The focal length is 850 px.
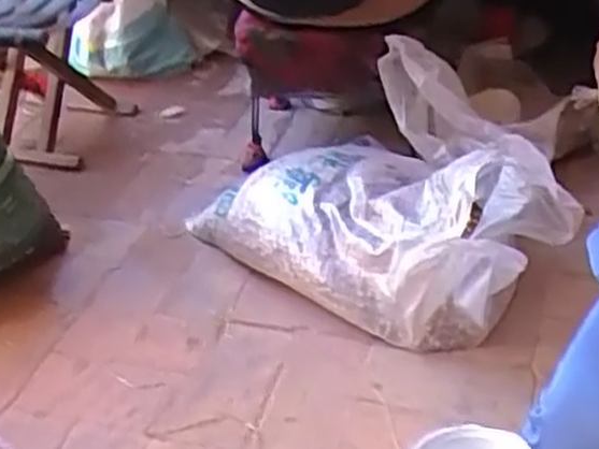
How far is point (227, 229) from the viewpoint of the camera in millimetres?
1337

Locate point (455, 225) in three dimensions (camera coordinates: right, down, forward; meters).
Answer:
(0.195, 0.001, 1.055)

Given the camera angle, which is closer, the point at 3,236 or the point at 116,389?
the point at 116,389

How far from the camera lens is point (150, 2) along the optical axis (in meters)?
1.74

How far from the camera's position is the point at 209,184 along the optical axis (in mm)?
1521

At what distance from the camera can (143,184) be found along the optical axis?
1583 mm

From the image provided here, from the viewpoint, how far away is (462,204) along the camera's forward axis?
1.06m

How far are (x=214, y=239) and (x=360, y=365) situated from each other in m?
0.33

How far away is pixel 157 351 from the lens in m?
1.25

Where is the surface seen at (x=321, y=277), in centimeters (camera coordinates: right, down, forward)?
(3.1, 7.7, 123.4)

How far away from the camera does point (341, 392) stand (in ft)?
3.77

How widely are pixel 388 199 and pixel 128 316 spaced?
17.32 inches

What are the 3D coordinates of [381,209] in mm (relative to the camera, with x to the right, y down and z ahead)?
(118, -21, 1227)

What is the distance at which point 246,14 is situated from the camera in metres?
1.37

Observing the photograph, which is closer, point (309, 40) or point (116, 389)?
point (116, 389)

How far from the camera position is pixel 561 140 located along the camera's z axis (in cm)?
152.9

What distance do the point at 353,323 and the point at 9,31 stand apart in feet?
2.53

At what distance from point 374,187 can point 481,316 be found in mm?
252

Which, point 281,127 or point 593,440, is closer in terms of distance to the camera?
point 593,440

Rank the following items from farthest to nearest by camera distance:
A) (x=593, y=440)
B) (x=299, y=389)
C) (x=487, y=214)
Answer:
(x=487, y=214)
(x=299, y=389)
(x=593, y=440)

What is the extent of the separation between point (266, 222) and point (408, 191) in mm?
224

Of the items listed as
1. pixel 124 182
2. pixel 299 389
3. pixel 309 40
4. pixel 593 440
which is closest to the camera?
pixel 593 440

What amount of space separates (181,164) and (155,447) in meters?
0.63
